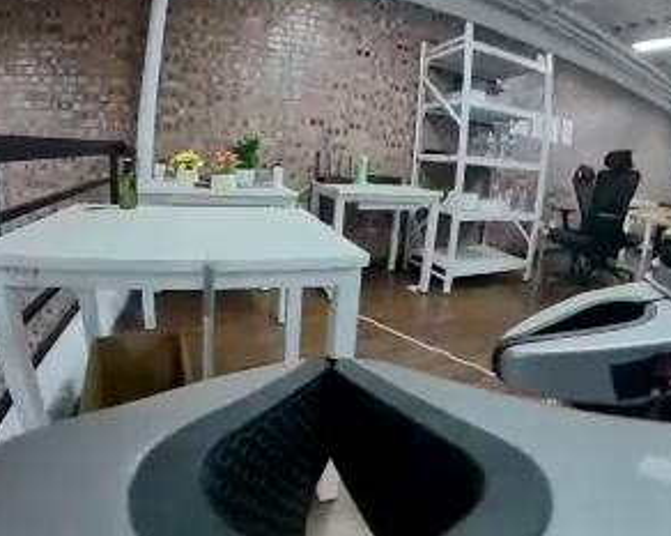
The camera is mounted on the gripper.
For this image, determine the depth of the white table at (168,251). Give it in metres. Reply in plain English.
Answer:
0.67 metres from the camera.
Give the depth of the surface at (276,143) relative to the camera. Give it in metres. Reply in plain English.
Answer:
Maybe 2.59 metres.
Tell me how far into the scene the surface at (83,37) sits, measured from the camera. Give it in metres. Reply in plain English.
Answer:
Roughly 1.93 metres from the viewpoint.
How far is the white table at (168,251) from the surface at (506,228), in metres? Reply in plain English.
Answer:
It's about 3.64 metres.
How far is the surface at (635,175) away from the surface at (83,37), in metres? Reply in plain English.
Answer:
I get 4.99 metres.
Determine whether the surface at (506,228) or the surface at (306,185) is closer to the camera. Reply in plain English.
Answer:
the surface at (306,185)
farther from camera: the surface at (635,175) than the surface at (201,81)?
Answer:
Yes.
